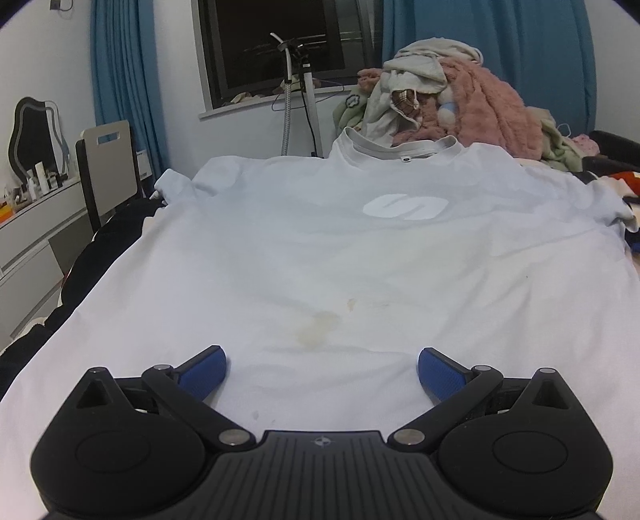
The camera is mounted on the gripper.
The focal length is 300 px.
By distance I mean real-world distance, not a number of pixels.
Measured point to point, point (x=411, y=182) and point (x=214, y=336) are 33.1 cm apart.
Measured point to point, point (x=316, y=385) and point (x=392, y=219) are 21.9 cm apart.
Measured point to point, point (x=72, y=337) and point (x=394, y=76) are 118.9 cm apart.
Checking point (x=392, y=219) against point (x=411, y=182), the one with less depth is point (x=392, y=219).
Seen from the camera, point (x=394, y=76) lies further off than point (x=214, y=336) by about 73.6 cm.
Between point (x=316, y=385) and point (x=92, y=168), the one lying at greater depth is point (x=92, y=168).
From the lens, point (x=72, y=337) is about 17.5 cm away.
